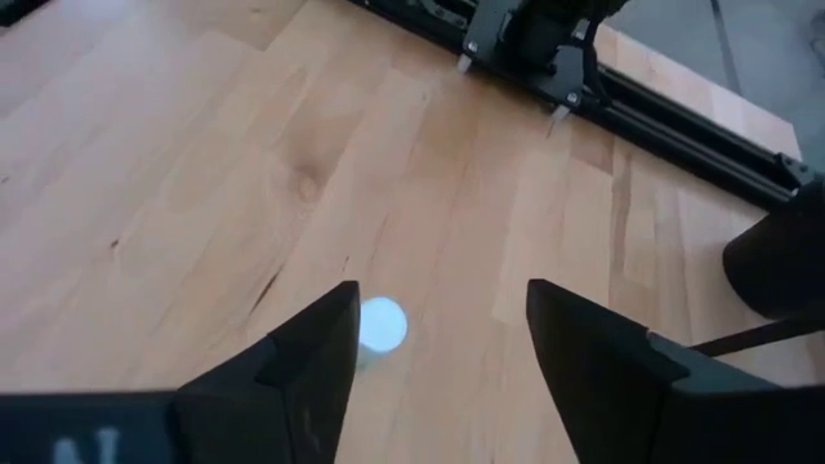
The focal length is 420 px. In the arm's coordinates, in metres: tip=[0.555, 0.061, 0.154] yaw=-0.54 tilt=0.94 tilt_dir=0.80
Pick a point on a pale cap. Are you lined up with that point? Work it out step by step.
Pale cap: at (382, 326)
Where the gripper would land, going straight down: (349, 398)
Gap right in the image ~ 0.004 m
Gap up in the image ~ 0.025 m
Image right, in the arm's axes = (cos(yaw), sin(yaw)) = (cos(-0.54), sin(-0.54)) = (0.858, -0.514)
Image up, in the arm's axes = (-sin(yaw), cos(yaw)) = (0.514, 0.858)
Move = gap right * image right + gap up * image up = 0.004 * (0.858, -0.514) + 0.025 * (0.514, 0.858) = (0.016, 0.019) m
Goal = tip + move = (0.555, 0.061) + (0.016, 0.019) = (0.571, 0.080) m
Distance to move = sqrt(0.016**2 + 0.019**2) = 0.025 m
Lined up (within 0.02 m)? 0.025 >= 0.02, so no
